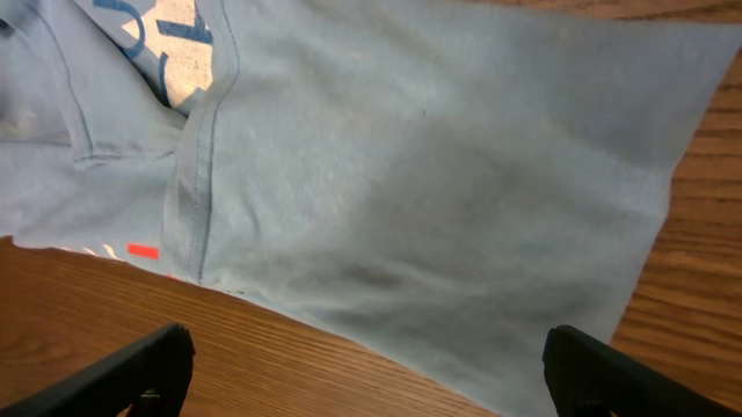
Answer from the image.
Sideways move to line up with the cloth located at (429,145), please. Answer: right: 3.0 centimetres
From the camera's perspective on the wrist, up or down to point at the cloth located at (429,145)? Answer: up
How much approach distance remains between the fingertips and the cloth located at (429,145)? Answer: around 10.8 centimetres
